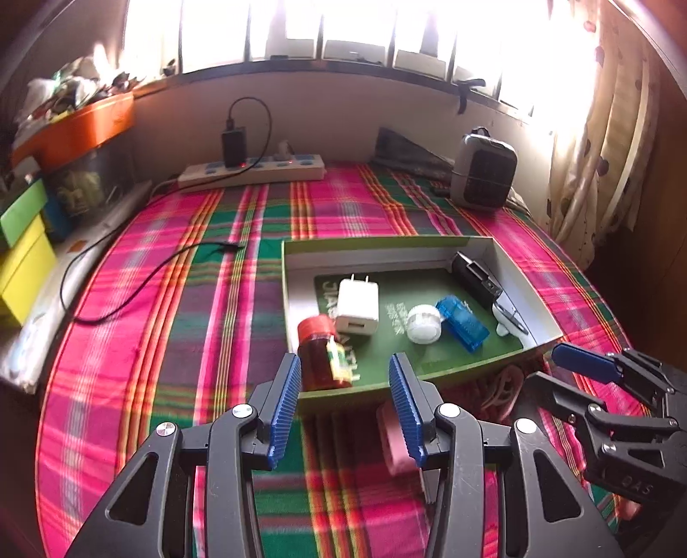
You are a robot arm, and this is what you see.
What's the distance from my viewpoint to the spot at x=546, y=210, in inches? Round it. 19 in
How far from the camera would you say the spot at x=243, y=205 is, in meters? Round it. 0.34 m
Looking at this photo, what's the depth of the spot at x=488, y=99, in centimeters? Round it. 42 cm
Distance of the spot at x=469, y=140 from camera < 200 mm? no
